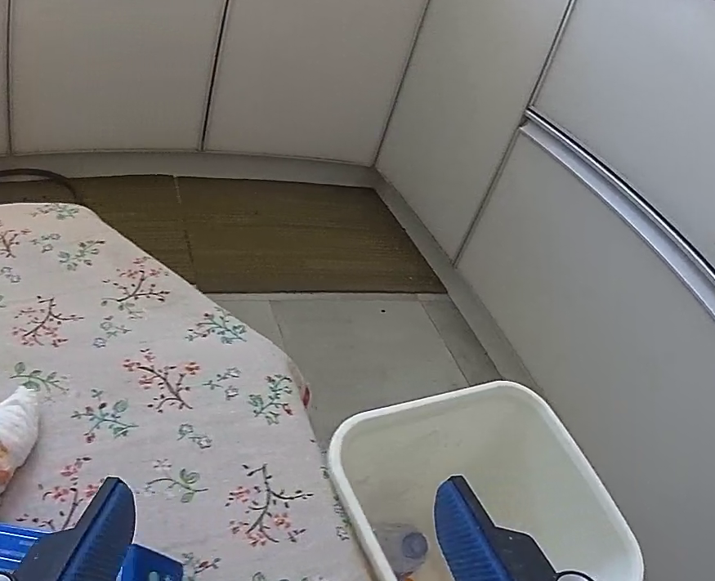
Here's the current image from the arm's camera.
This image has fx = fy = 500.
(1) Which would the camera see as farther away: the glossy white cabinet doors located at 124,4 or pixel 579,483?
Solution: the glossy white cabinet doors located at 124,4
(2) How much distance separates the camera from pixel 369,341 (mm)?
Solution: 821 mm
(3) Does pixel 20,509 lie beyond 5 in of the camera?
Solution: yes
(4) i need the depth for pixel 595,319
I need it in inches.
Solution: 24.7 in
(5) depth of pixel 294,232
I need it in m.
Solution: 0.998 m
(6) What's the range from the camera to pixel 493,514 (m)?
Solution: 0.462 m
